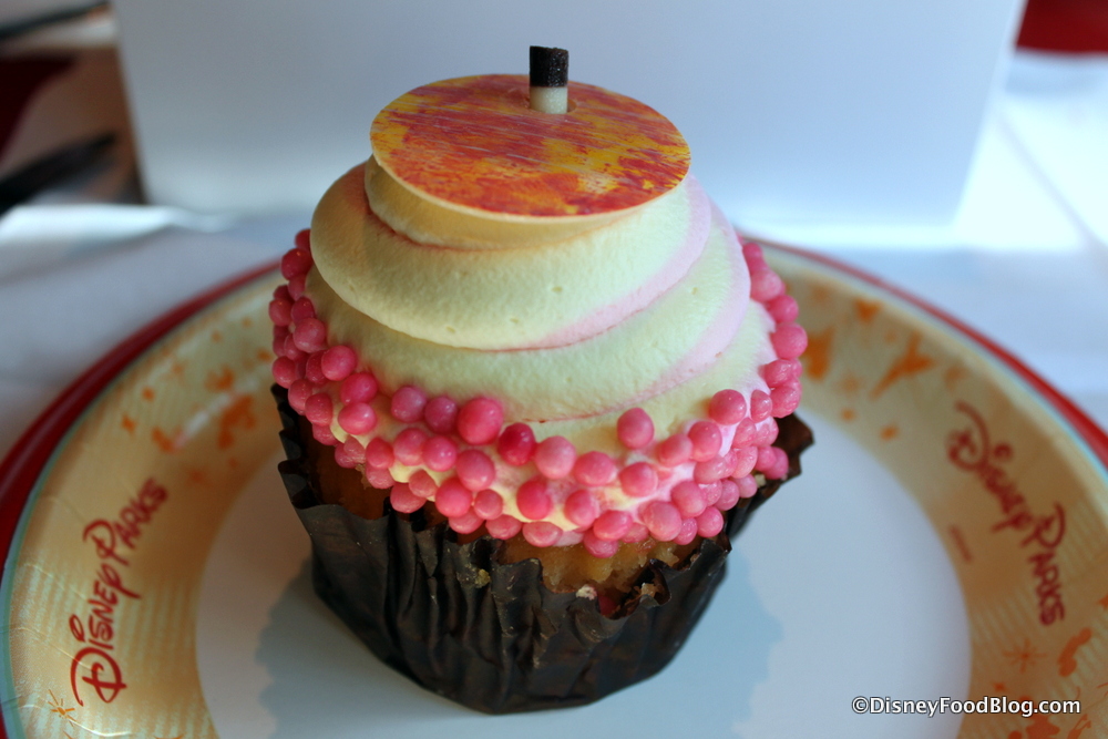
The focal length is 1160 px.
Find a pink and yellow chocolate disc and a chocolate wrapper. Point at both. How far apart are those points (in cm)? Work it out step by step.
Pink and yellow chocolate disc: at (527, 150), depth: about 16.3 cm
Chocolate wrapper: at (495, 603), depth: about 16.9 cm
Difference across the image: about 6.5 cm
Depth difference = 16.9 - 16.3 = 0.6 cm
Distance = sqrt(difference across the image^2 + depth difference^2) = sqrt(6.5^2 + 0.6^2) = 6.5 cm
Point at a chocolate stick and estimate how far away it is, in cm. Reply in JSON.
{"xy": [550, 79], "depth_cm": 17.1}
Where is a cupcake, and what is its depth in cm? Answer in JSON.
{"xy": [531, 391], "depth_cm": 15.9}
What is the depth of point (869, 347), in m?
0.24
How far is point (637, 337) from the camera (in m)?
0.16
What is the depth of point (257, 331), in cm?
23.5
